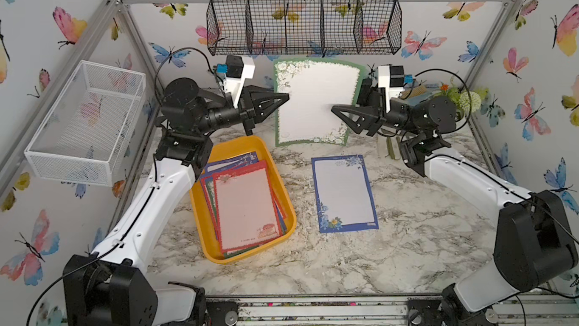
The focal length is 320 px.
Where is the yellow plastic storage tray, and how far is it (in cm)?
(252, 145), 99.3 cm
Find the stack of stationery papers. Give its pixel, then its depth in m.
(240, 185), 0.973 m
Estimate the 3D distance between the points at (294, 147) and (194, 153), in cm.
54.6
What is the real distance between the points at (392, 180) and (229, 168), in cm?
51.4
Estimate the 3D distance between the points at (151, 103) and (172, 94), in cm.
77.9
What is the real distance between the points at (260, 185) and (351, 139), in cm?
34.7
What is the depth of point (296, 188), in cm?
97.6
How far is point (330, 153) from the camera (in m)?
1.055
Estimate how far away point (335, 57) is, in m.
1.169
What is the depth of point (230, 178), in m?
0.987
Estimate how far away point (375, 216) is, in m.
0.916
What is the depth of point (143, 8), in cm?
100.6
